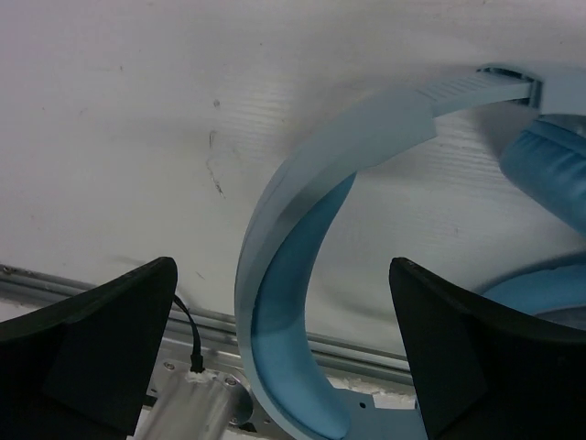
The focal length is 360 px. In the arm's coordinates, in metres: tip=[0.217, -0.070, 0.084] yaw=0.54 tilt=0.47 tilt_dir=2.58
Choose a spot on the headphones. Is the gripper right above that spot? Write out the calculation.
Headphones: pixel (544, 162)
Going straight down, the gripper lands at: (281, 264)
Offset right in the picture ≈ 0.095 m
Offset up in the picture ≈ 0.043 m
Picture right, in the arm's axes = (cos(yaw), sin(yaw)) = (cos(0.54), sin(0.54)) = (0.858, 0.514)
Picture up, in the arm's axes = (-sin(yaw), cos(yaw)) = (-0.514, 0.858)
Move = offset right * picture right + offset up * picture up = 0.095 * (0.858, 0.514) + 0.043 * (-0.514, 0.858) = (0.059, 0.086) m
Goal = tip + move = (0.217, -0.070) + (0.059, 0.086) = (0.276, 0.016) m
Length of the move = sqrt(0.059^2 + 0.086^2) = 0.104 m
Lined up (within 0.02 m)? 0.104 >= 0.02, so no
